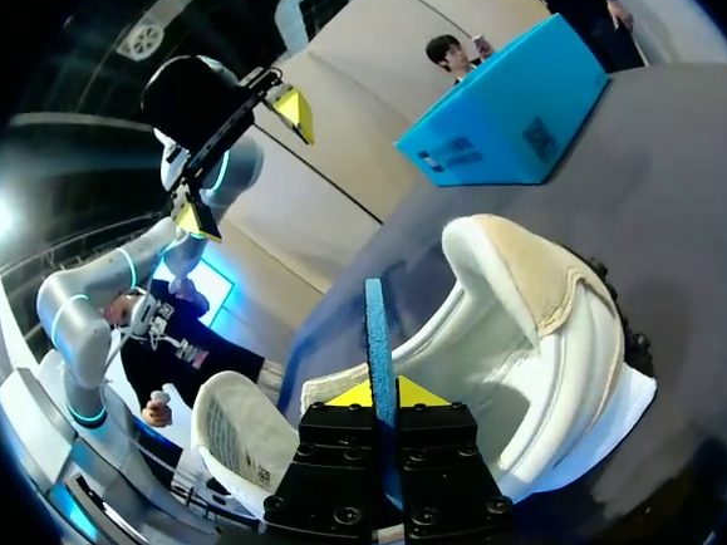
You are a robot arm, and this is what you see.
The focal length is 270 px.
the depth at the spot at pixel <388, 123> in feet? Estimated at 5.0 ft.
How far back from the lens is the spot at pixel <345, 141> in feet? Somewhere near 4.8 ft.
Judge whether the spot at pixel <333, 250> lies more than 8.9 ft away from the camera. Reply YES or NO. NO
